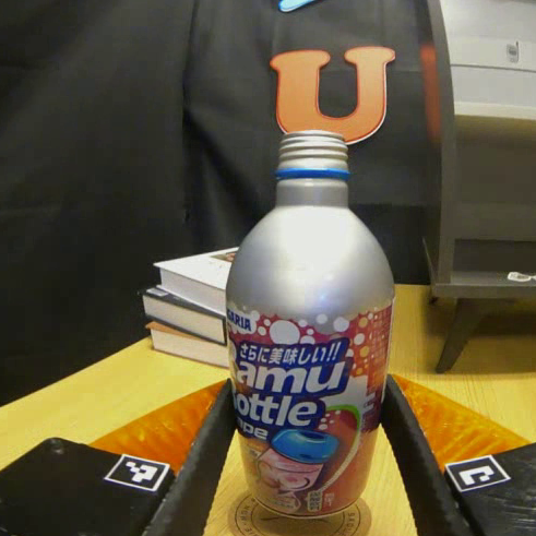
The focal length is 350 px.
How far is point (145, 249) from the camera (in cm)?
76.3
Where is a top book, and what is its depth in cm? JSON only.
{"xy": [193, 274], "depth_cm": 40.1}
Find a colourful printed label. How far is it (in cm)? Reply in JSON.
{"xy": [309, 365], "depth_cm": 9.2}
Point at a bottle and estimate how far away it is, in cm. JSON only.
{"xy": [309, 288], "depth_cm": 9.3}
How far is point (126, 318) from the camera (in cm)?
72.6
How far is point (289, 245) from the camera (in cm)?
10.0
